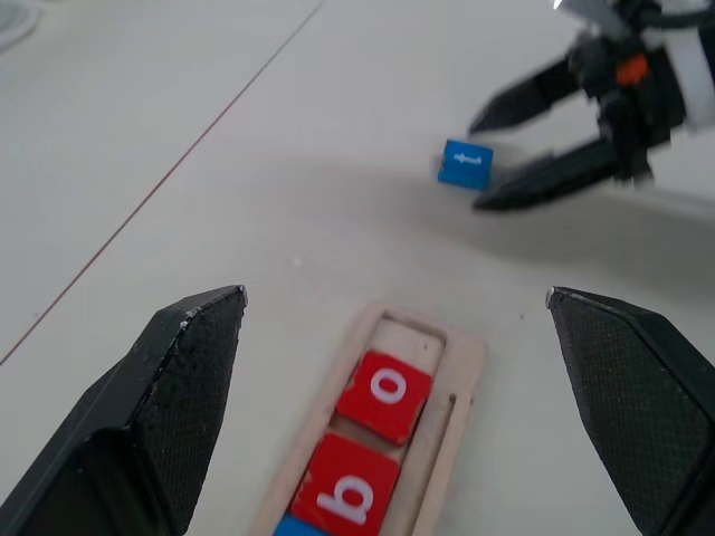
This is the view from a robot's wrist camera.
Depth comparison of pixel (687, 67) and pixel (416, 227): the farther is pixel (416, 227).
The distance from the camera to the wooden tray at pixel (422, 442) minus the distance to pixel (152, 430) comes out to 11.2 centimetres.
From the look of it, pixel (378, 322) is 20.3 centimetres from the camera.
Measured from the camera, the closer of pixel (277, 63) and pixel (332, 476) is pixel (332, 476).
